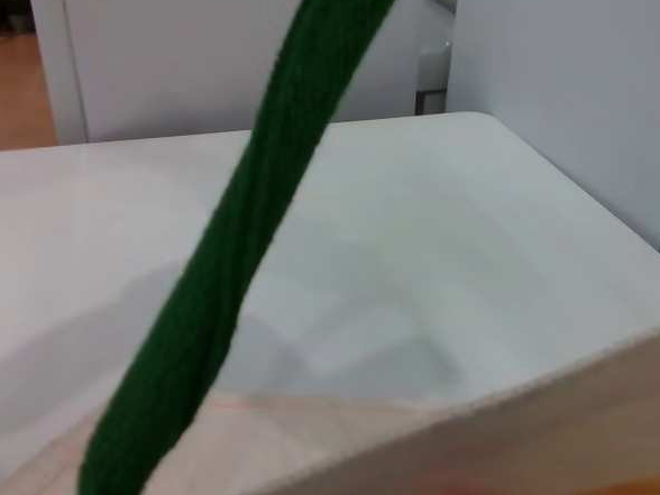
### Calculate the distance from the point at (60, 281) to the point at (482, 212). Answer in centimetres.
31.3 cm

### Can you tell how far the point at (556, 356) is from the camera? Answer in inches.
Estimated at 15.5 in.

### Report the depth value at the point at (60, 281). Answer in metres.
It's 0.444 m away.

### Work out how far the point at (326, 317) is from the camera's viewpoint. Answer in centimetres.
Roughly 42.6 cm from the viewpoint.

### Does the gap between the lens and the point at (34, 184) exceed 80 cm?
no

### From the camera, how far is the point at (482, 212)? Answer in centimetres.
The camera is 53.6 cm from the point at (482, 212).

